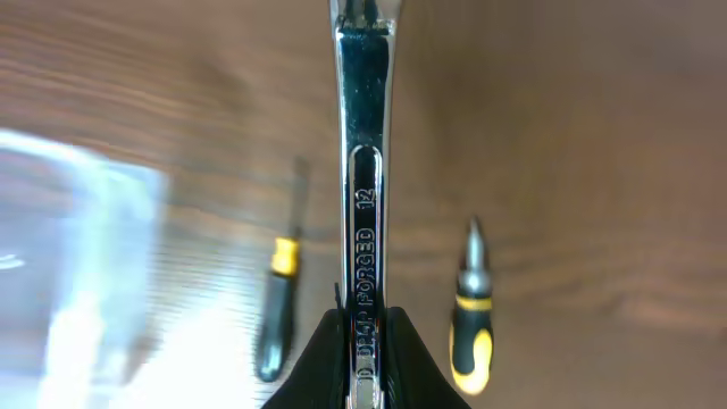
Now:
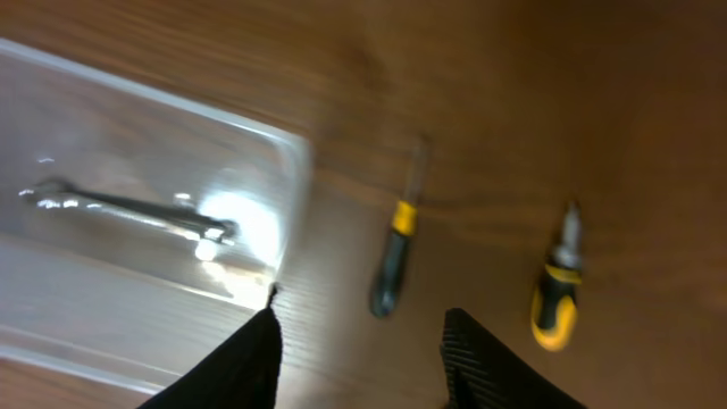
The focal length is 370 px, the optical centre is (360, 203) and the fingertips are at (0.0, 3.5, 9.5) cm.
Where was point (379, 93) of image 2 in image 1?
[245, 118]
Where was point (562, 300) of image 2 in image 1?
[478, 335]
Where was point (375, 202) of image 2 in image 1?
[250, 241]
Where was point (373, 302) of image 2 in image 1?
[259, 361]
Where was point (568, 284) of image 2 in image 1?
[481, 314]
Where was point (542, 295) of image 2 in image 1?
[456, 332]
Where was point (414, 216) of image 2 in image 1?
[295, 252]
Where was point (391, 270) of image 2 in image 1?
[275, 319]
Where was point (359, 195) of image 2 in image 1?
[231, 234]
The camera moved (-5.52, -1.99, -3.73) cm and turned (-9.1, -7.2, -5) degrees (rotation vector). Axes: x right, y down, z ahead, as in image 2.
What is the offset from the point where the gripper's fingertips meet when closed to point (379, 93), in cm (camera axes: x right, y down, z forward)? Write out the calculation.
Same point in image 1: (245, 118)
Lens distortion: small
Without the rotation = (245, 118) rotated by (9.1, 7.2, 5) degrees = (300, 49)
Parallax in x = 300 - 379 = -79 px
Pixels from centre = 300 - 360 = -60 px
Depth = (focal length × move right - pixels from centre × move ahead) / parallax = (370 × (-5.52) - (-60) × (-3.73)) / (-79) = (-2042.4 - 223.8) / (-79) = -2266.2 / (-79) = 28.7 cm
Right of the camera = (x - centre x) × depth / focal length = (379 - 360) × 28.7 / 370 = 1.5 cm
Down from the camera = (y - centre y) × depth / focal length = (93 - 203) × 28.7 / 370 = -8.5 cm
From the fingertips = (right, down, depth) - fingertips = (1.5, -8.5, 28.7) - (0.0, 3.5, 9.5) = (1.5, -12.0, 19.2) cm
Would the fingertips close on that exact spot? no
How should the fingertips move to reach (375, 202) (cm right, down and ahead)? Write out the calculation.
Same point in image 1: (250, 241)
Lens distortion: small
Without the rotation = (250, 241) rotated by (9.1, 7.2, 5) degrees = (299, 174)
Parallax in x = 299 - 375 = -76 px
Pixels from centre = 299 - 360 = -61 px
Depth = (focal length × move right - pixels from centre × move ahead) / parallax = (370 × (-5.52) - (-61) × (-3.73)) / (-76) = (-2042.4 - 227.53) / (-76) = -2269.93 / (-76) = 29.9 cm
Right of the camera = (x - centre x) × depth / focal length = (375 - 360) × 29.9 / 370 = 1.2 cm
Down from the camera = (y - centre y) × depth / focal length = (202 - 203) × 29.9 / 370 = -0.1 cm
From the fingertips = (right, down, depth) - fingertips = (1.2, -0.1, 29.9) - (0.0, 3.5, 9.5) = (1.2, -3.6, 20.4) cm
Would the fingertips close on that exact spot? no
